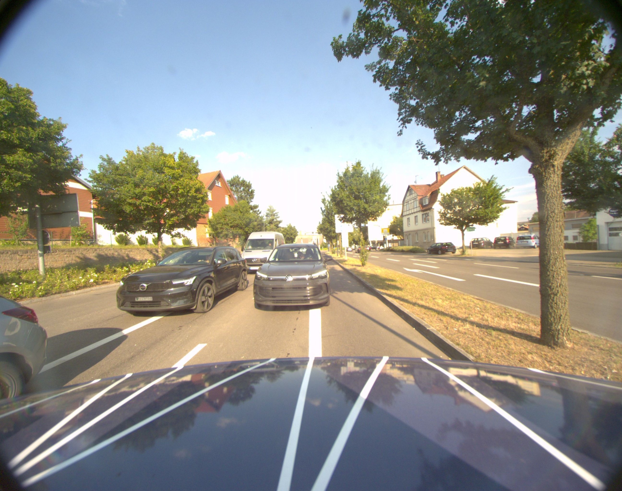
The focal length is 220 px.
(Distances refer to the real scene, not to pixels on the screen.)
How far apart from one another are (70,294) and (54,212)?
13.2 feet

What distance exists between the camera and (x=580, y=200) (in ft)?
39.8

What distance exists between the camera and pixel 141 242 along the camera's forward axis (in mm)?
24199

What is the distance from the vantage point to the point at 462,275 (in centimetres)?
1057

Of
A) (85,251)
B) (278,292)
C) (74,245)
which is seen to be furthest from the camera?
(74,245)

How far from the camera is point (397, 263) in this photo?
17.7 meters

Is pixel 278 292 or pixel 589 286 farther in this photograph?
pixel 589 286

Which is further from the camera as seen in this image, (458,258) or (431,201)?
(431,201)

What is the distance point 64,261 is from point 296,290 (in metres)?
21.4

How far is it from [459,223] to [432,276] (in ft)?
50.0

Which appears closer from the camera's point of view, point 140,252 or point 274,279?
point 274,279

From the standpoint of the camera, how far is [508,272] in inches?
425

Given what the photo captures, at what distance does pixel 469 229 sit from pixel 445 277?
14961mm

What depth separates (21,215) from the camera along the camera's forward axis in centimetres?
891

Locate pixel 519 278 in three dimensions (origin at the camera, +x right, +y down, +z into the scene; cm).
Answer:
(883, 129, 929)

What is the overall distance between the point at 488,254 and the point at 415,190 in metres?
18.7

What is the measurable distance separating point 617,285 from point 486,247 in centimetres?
2460

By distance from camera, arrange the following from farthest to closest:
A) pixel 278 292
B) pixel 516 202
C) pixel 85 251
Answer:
1. pixel 516 202
2. pixel 85 251
3. pixel 278 292

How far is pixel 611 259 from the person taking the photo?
1374 cm

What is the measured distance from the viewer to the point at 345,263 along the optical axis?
17.3m

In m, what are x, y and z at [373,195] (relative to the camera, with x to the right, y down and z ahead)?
(3.23, -2.77, 11.57)

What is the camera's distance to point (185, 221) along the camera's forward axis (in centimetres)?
1764

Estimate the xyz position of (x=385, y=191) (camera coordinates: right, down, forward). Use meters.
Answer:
(4.33, -3.33, 12.87)
